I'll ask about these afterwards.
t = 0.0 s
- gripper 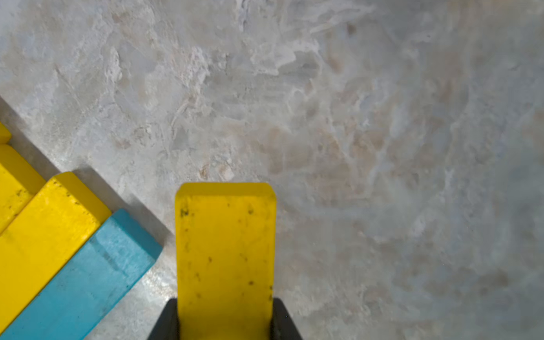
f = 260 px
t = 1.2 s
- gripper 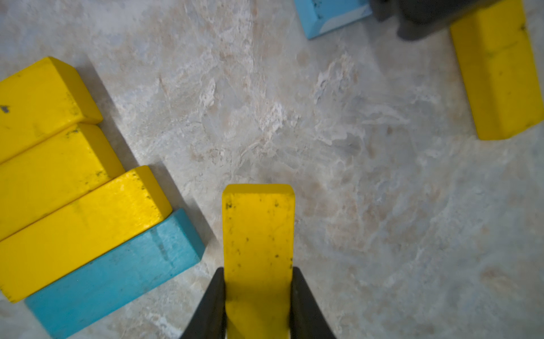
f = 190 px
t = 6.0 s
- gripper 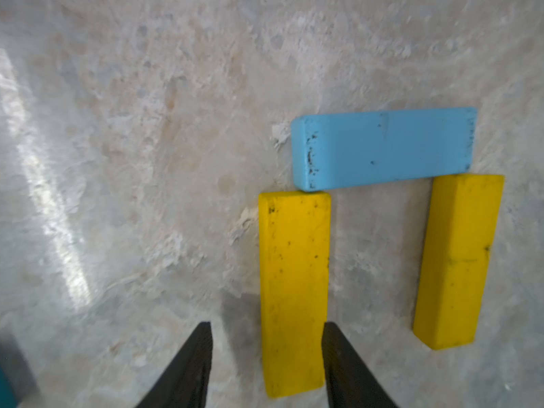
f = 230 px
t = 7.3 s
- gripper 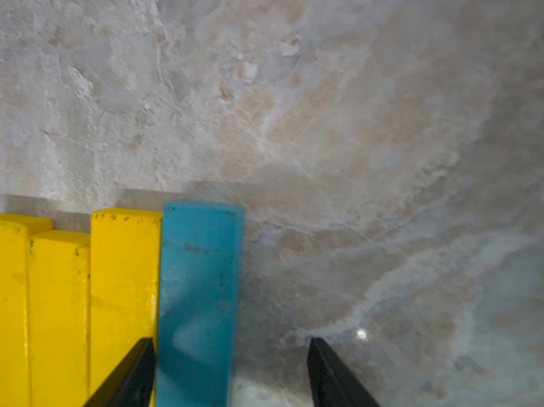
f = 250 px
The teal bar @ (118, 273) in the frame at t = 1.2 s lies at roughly 4.1in from the camera.
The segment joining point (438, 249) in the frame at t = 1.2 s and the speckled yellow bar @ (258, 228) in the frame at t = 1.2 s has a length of 5.8in.
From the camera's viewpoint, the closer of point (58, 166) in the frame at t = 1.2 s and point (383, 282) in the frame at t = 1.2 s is point (58, 166) in the frame at t = 1.2 s.
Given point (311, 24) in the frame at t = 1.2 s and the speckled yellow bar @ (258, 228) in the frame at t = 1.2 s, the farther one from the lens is point (311, 24) in the frame at t = 1.2 s.
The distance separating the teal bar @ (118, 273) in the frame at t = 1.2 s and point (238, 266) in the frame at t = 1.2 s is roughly 2.9in.
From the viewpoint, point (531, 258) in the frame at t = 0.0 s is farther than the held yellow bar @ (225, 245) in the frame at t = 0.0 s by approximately 3.6in.
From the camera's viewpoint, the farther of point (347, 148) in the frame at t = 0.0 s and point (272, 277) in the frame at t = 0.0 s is point (347, 148) in the frame at t = 0.0 s.
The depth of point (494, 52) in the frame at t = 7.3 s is 3.8in.
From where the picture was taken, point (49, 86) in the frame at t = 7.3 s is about 3.9in away.
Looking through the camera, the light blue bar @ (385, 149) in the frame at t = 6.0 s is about 3.9in away.
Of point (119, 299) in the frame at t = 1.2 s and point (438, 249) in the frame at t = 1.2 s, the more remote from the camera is point (438, 249) in the frame at t = 1.2 s.
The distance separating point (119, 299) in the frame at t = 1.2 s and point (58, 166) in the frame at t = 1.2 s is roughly 2.9in.
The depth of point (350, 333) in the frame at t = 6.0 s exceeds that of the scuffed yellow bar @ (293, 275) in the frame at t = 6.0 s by 1.2in.
